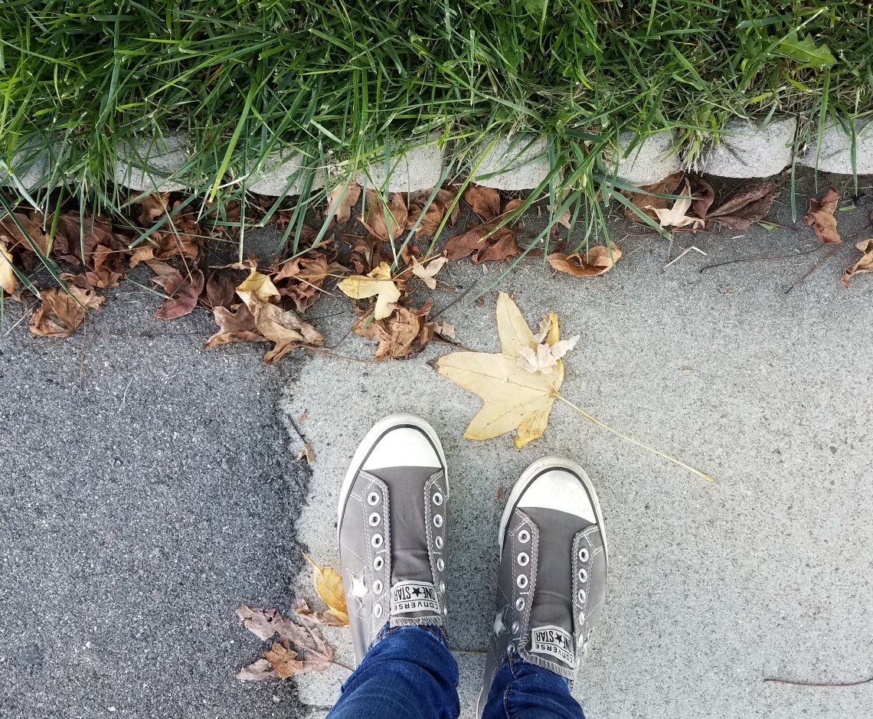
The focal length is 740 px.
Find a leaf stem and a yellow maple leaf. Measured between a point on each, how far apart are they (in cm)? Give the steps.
Leaf stem: at (634, 441), depth ≈ 67.7 cm
Yellow maple leaf: at (521, 381), depth ≈ 66.9 cm
Offset across the image ≈ 11.8 cm
Depth offset = 67.7 − 66.9 = 0.8 cm
Total distance = √(offset across the image² + depth offset²) = √(11.8² + 0.8²) = 11.8 cm
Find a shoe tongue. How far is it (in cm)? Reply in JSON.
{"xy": [554, 586], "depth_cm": 70.1}
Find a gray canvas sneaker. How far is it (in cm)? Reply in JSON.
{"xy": [394, 530], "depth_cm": 69.8}
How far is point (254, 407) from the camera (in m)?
0.678
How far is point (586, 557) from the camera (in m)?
0.686
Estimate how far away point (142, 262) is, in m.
0.669
